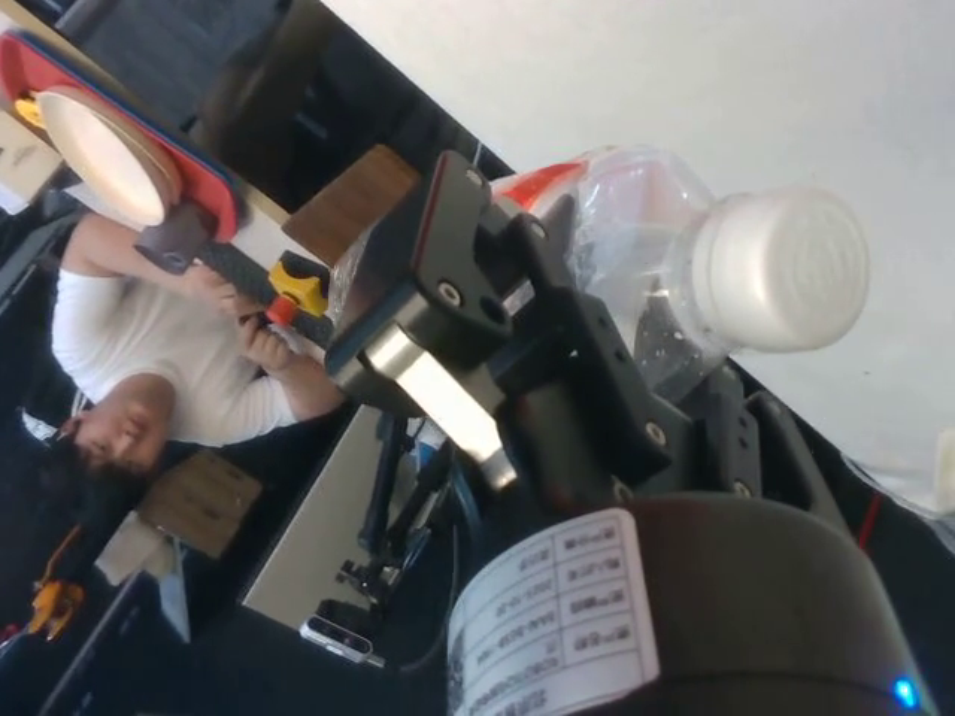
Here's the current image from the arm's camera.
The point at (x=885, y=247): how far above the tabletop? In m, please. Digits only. 0.000
